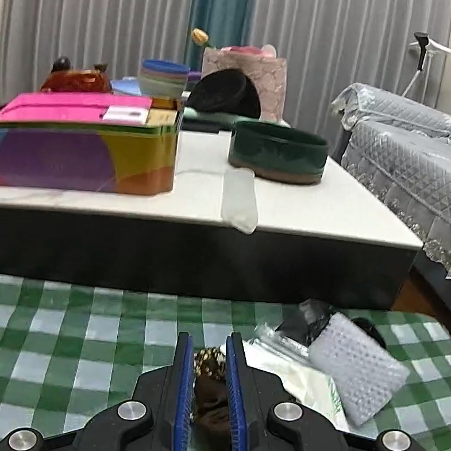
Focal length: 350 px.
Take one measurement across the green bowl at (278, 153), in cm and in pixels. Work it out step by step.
Actual size ≈ 13.6 cm
Edge pixels: (231, 139), (324, 167)
Apparent size = √((324 − 231)² + (167 − 139)²) = 97 px
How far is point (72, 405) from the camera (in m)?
0.251
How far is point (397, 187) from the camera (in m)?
1.196
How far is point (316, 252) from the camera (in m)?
0.359
